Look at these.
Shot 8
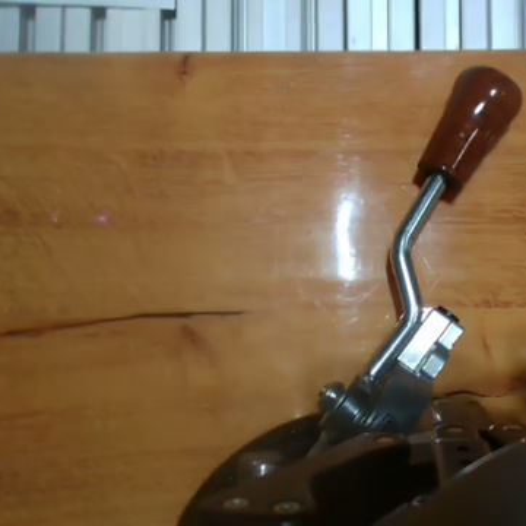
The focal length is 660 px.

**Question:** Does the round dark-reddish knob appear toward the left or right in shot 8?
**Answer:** right

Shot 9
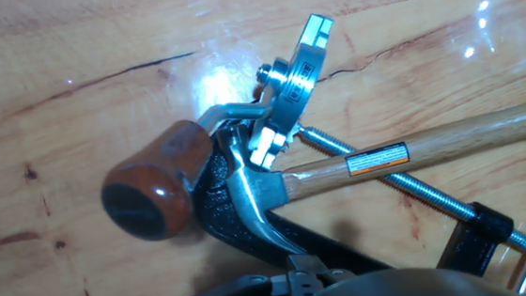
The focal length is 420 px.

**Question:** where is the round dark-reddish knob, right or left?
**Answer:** left

